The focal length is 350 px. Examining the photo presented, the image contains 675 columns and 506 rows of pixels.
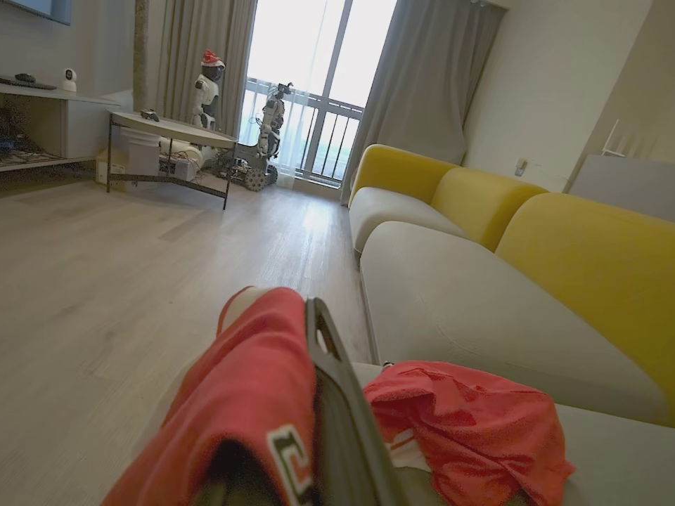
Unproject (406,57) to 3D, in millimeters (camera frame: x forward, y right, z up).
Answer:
(3623, 697, 1995)

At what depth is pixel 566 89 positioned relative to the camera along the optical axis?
222.8cm

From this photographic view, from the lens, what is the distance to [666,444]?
56.4 cm

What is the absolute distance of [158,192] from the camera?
2.362 metres

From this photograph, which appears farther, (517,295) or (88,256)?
(88,256)

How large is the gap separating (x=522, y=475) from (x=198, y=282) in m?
1.248

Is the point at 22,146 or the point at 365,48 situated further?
the point at 365,48

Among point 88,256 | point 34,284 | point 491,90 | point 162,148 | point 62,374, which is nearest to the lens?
point 62,374

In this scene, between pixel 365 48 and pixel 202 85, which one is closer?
pixel 202 85

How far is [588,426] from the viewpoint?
21.37 inches

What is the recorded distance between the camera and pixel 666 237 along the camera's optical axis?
1030 millimetres

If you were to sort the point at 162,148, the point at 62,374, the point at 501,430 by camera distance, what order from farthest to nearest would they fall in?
the point at 162,148
the point at 62,374
the point at 501,430

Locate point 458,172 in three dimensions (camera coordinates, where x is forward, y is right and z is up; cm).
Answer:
(268.1, 88.6, 59.6)

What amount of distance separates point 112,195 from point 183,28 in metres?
2.141

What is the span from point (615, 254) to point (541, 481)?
1036 mm

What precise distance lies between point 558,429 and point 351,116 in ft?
13.139

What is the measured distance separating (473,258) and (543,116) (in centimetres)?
157.9

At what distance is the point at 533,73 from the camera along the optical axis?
2708 millimetres

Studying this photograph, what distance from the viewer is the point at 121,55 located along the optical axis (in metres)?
2.665

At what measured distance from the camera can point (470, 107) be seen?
12.425 feet

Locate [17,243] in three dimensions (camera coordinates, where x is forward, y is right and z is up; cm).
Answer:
(121.4, -124.6, 3.7)

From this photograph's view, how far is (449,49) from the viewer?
3.591 meters

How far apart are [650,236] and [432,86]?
10.027 ft
